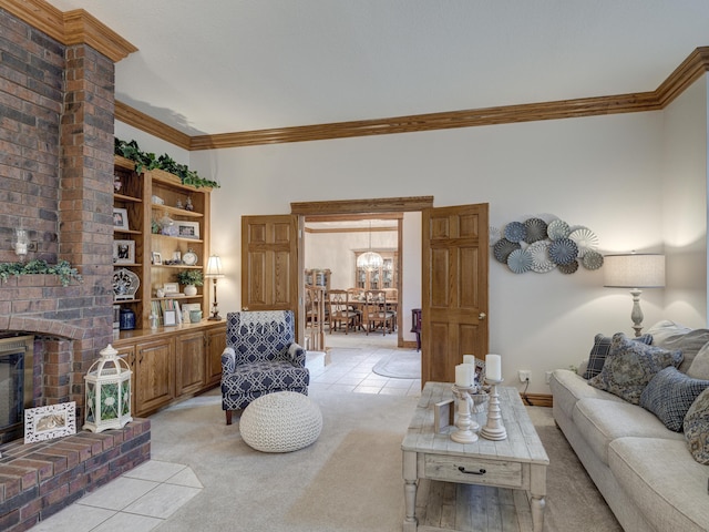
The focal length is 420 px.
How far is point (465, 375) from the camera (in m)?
2.27
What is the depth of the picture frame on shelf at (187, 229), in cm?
498.8
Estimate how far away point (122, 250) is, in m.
4.12
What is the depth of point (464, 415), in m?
2.25
